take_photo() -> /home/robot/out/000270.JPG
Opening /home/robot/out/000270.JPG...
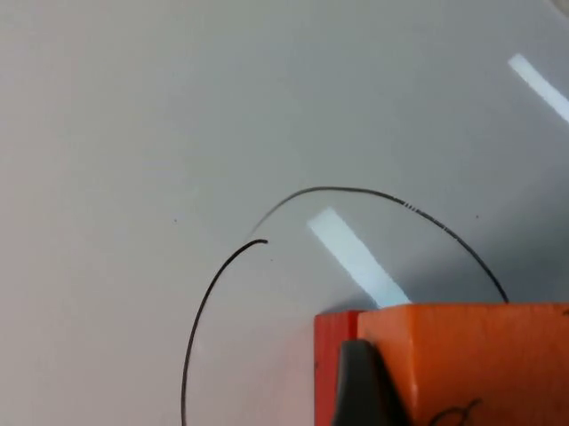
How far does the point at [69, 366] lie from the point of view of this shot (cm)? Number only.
19.3
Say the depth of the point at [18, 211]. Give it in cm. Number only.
20.3
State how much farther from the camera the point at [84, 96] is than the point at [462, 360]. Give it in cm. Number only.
11.7
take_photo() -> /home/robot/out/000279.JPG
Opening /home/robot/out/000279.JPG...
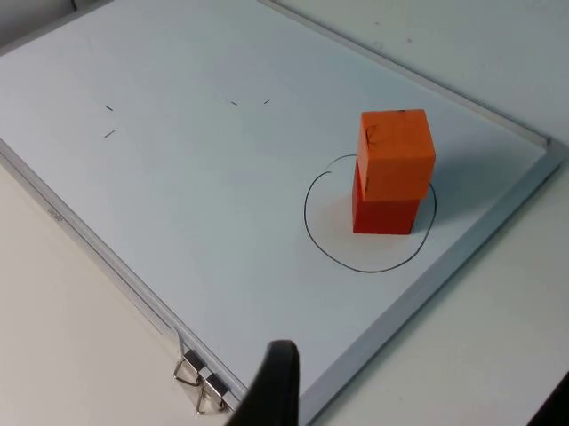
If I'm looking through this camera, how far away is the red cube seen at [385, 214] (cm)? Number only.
45.9
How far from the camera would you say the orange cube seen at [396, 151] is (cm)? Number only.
40.4
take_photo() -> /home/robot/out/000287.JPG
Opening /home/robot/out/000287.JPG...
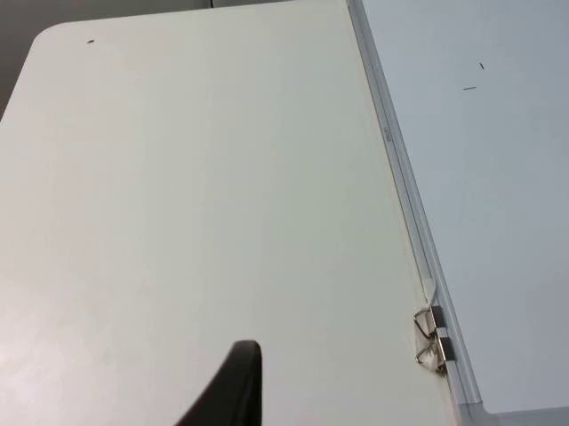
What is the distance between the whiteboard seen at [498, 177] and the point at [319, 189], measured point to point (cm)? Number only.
16.7
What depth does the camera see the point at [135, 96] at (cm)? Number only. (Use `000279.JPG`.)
62.0
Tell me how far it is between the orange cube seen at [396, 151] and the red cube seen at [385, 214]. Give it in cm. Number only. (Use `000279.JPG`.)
7.2
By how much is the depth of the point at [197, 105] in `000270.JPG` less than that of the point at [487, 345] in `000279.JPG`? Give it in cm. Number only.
20.0
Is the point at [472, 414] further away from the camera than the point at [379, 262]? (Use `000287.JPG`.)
no
